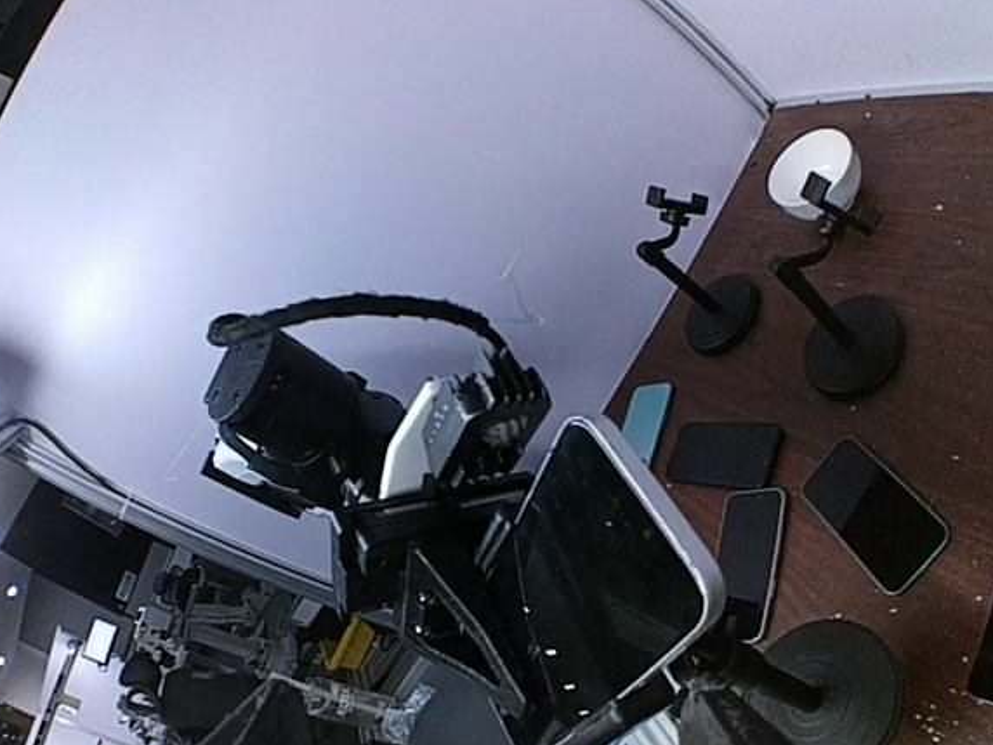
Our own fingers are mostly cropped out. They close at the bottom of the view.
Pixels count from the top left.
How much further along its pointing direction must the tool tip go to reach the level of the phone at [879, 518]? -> roughly 0.265 m
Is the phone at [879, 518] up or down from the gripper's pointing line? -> down
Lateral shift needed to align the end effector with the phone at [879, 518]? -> 0.324 m to the right
